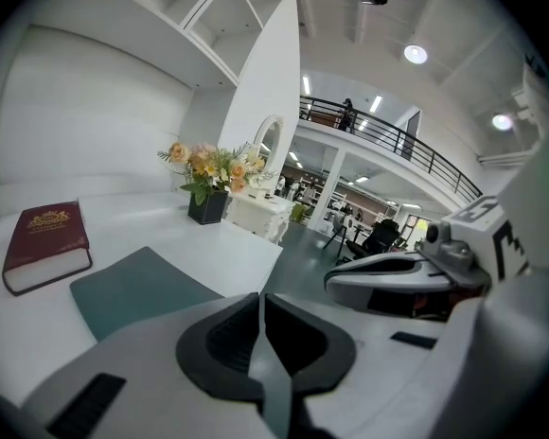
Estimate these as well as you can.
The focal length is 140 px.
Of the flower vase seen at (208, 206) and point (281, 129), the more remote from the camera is point (281, 129).
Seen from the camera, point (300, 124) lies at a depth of 3.65m.
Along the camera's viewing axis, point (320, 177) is 4.79m out.
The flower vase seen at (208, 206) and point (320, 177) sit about 4.94m from each other.
